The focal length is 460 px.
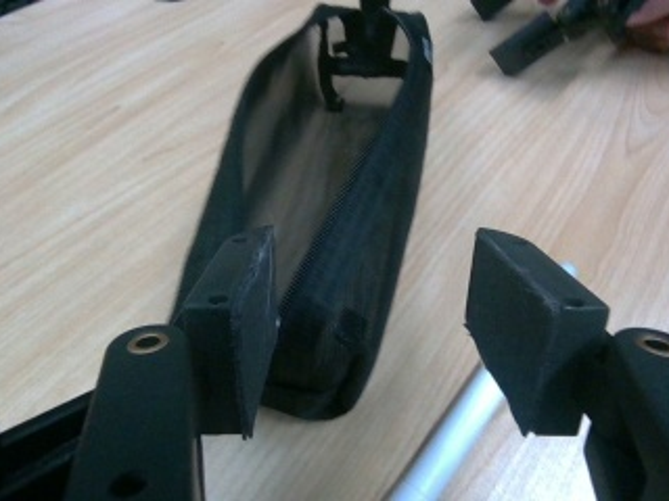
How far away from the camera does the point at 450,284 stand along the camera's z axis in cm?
20.9

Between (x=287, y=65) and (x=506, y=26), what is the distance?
0.719 feet

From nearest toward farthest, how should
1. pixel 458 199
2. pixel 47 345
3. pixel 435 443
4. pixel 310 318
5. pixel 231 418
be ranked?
1. pixel 231 418
2. pixel 310 318
3. pixel 435 443
4. pixel 47 345
5. pixel 458 199

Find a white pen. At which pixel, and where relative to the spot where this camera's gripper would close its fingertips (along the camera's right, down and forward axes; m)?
(458,428), offset (0.037, 0.059, 0.054)

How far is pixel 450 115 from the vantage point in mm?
283

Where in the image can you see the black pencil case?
(329,209)

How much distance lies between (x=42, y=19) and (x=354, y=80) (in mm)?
279

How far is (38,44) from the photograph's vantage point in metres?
0.351

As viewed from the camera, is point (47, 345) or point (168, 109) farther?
point (168, 109)

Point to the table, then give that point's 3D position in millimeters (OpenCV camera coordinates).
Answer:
[47, 157], at (-172, -56, 269)

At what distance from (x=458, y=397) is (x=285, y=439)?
6.9 centimetres

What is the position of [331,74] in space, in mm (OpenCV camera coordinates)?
(-2, -111, 284)

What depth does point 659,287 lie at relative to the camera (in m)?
0.206

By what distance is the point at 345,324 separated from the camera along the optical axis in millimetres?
138

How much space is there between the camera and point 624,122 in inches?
10.88

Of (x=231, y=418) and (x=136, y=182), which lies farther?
(x=136, y=182)

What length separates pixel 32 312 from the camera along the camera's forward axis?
0.672 feet

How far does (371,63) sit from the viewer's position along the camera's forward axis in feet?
0.904

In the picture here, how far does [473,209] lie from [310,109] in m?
0.119

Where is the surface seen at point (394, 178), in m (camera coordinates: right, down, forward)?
(0.020, -0.024, 0.152)
